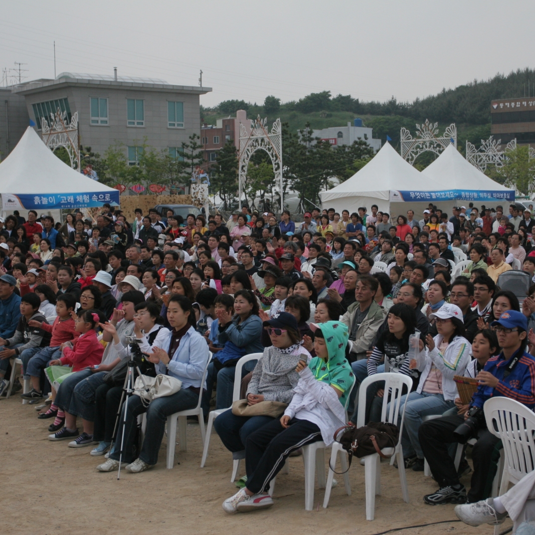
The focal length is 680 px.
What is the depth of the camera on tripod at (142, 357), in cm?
526.6
